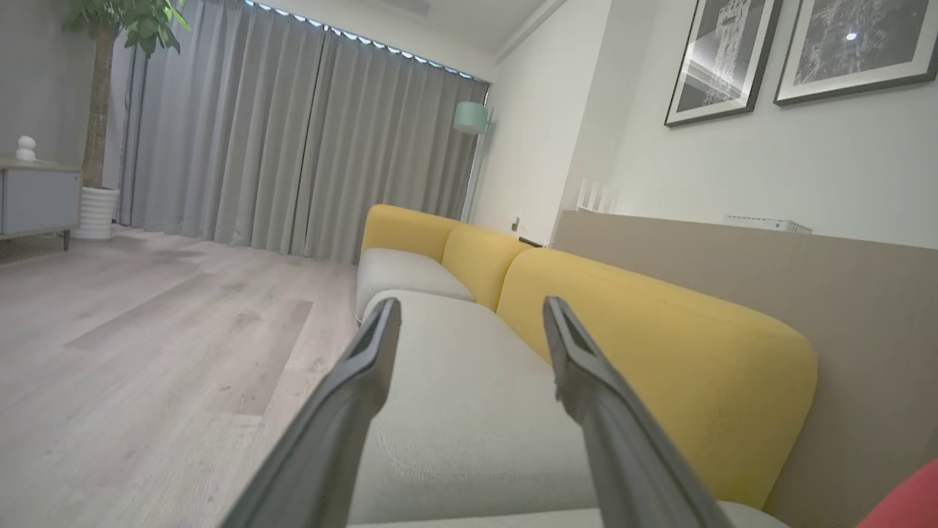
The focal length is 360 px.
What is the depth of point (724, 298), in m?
1.028
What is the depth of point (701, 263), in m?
1.120
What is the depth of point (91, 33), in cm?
209.0
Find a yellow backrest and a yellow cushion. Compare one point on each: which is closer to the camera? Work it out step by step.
Yellow backrest: at (405, 229), depth ≈ 280.8 cm
Yellow cushion: at (718, 365), depth ≈ 70.9 cm
Compare the depths: 70.9 < 280.8
Closer to the camera: yellow cushion
